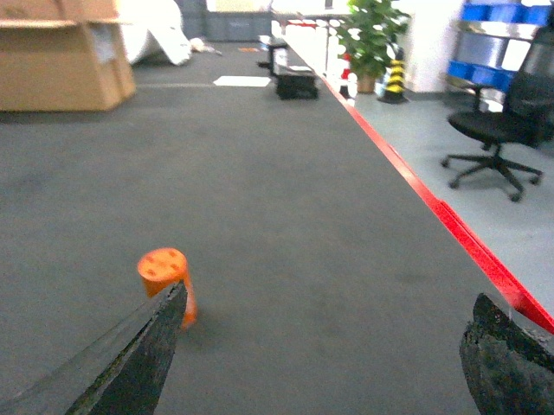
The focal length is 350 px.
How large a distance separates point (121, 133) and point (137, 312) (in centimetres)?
95.7

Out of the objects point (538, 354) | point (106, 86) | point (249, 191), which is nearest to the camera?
point (538, 354)

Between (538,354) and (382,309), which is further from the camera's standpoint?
(382,309)

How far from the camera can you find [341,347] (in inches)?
14.25

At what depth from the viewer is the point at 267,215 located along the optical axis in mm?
579

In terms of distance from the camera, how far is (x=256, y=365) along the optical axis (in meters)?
0.345

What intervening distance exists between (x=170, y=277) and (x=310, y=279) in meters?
0.187

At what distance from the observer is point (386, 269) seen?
467 millimetres

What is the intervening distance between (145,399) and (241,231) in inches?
18.07

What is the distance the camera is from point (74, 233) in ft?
1.745

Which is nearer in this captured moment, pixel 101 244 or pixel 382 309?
pixel 382 309

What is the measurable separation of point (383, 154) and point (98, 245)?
62.1 cm

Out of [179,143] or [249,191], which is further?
[179,143]

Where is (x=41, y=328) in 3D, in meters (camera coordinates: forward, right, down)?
(0.377, -0.263, 0.123)

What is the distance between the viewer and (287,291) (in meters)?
0.428

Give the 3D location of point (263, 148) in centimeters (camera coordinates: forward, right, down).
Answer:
(84.0, -4.8, -16.3)

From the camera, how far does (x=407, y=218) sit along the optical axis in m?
0.578

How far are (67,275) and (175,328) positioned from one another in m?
0.435

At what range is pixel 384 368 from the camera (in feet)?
1.123

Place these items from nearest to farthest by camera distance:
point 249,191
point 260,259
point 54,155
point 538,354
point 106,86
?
point 538,354
point 260,259
point 249,191
point 54,155
point 106,86

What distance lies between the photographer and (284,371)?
340 mm

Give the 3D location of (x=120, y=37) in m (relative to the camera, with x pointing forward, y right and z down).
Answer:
(1.174, -0.552, -0.607)

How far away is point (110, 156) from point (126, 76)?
0.579 m
